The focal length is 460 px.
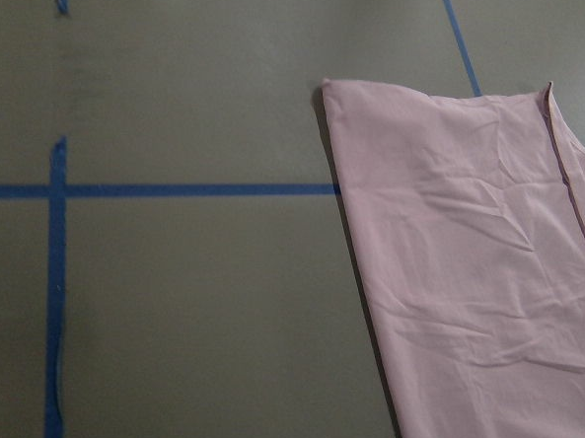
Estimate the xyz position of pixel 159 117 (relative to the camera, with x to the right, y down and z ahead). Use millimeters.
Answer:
(-100, -76, 343)

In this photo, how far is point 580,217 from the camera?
0.47 m

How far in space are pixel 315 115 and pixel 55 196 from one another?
0.21 meters

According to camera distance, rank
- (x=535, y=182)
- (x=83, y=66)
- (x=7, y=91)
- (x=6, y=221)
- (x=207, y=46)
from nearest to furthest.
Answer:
(x=6, y=221) → (x=7, y=91) → (x=83, y=66) → (x=207, y=46) → (x=535, y=182)

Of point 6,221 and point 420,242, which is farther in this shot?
point 420,242

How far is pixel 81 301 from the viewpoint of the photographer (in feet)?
0.93

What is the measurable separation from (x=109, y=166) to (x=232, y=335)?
144 mm

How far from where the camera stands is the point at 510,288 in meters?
0.41

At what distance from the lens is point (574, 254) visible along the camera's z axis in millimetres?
452

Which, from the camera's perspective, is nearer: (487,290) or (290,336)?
(290,336)

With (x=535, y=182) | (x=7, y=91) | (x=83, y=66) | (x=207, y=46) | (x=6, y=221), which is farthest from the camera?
(x=535, y=182)

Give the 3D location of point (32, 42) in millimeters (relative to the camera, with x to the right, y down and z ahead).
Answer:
(-187, -126, 328)

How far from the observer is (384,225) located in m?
0.38

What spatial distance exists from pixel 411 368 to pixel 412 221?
4.76 inches

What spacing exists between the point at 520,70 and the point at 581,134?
103 mm

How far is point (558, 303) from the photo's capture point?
42.3 cm

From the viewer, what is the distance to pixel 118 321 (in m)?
0.29

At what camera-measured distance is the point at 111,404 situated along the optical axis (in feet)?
0.88

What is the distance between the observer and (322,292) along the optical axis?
0.34m

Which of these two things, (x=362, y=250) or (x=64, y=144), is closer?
(x=64, y=144)

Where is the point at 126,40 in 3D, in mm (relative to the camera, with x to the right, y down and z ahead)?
(-129, -138, 356)

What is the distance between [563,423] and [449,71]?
13.64 inches

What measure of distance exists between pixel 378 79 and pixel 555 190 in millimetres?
221
